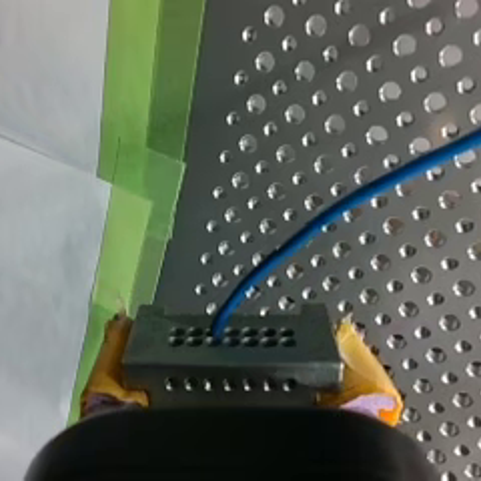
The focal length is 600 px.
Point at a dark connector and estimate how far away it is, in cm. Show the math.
Location: (233, 347)
Endpoints: (123, 355), (339, 355)
Size in pixels = 339 - 123 = 216 px
True size ≈ 4.2 cm
Depth = focal length × true size / size in pixels = 600 × 4.2 / 216 = 11.7 cm
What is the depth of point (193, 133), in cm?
31.3
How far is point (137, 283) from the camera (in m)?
0.36
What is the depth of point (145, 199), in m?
0.34
